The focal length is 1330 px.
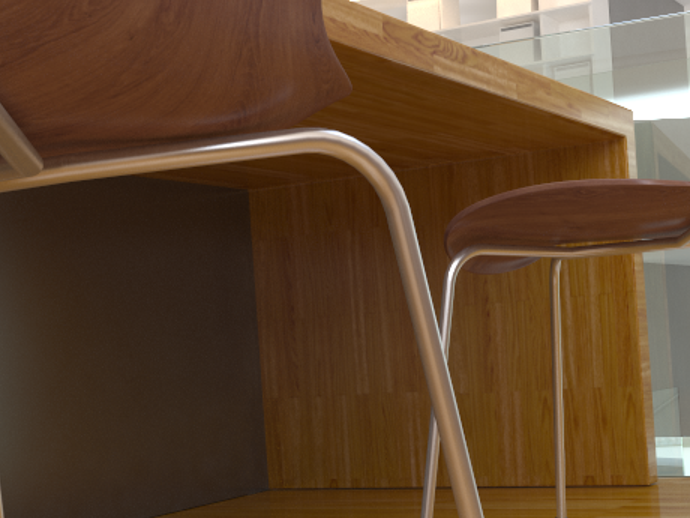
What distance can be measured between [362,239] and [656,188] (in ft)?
3.76

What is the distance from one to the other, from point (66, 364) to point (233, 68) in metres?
1.52

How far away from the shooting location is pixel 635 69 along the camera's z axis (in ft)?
7.36

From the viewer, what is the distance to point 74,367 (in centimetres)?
203

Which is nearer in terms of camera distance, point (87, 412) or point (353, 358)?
point (87, 412)

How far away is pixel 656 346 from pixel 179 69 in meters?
1.78

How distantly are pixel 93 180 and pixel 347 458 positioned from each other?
0.67 meters

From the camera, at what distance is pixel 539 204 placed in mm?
1304

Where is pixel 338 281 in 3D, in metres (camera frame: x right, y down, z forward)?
(-0.01, 0.04, 2.39)

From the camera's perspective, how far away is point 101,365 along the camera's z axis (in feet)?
6.83

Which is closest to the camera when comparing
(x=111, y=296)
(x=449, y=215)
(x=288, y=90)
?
(x=288, y=90)

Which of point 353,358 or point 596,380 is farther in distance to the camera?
point 353,358

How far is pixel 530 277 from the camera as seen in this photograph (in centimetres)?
220

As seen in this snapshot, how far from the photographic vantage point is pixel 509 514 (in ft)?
6.20

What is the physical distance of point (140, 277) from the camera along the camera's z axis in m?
2.19

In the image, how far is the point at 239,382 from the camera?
240 centimetres

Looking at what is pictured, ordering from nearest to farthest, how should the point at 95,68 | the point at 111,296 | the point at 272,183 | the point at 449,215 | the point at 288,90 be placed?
the point at 95,68
the point at 288,90
the point at 111,296
the point at 449,215
the point at 272,183

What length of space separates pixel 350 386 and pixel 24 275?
0.66 meters

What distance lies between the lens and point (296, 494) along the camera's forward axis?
2.34 m

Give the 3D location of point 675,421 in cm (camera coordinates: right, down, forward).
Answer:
(55, 27, 219)

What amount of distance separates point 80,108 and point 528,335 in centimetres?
173

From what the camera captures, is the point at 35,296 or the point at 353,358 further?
the point at 353,358

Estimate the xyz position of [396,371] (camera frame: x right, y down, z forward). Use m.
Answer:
(0.09, 0.20, 2.32)
